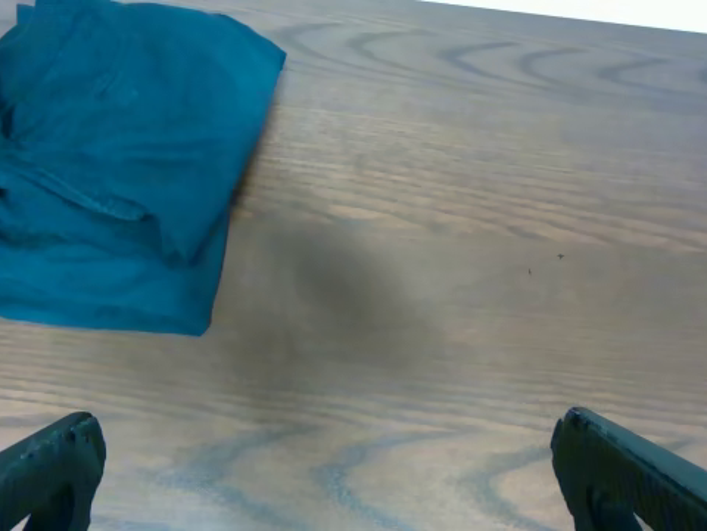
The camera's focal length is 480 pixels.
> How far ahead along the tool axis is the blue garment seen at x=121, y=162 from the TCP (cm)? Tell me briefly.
Estimated 31.6 centimeters.
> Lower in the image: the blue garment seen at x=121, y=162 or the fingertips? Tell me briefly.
The fingertips are lower in the image.
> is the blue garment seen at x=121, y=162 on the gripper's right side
no
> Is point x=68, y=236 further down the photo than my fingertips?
No.
